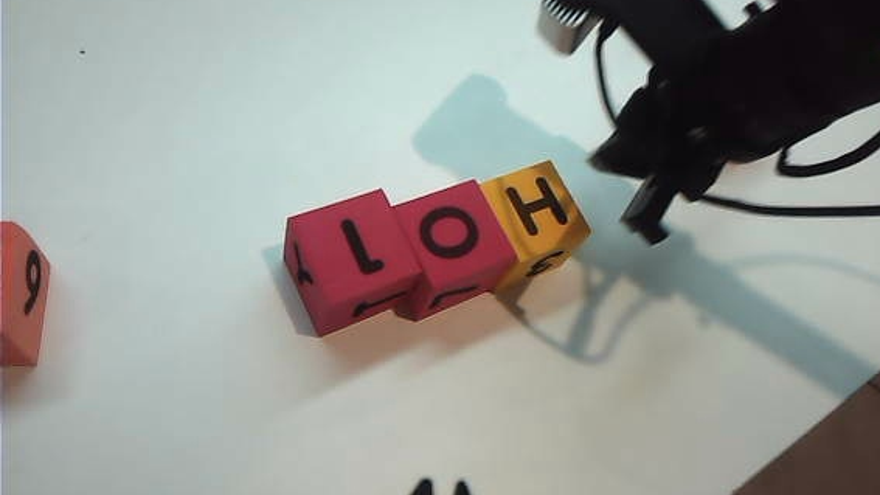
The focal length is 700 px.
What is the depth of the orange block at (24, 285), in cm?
31.3
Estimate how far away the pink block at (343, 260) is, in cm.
35.0
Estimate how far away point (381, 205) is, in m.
0.340
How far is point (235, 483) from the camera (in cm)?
33.1
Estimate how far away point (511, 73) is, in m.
0.491
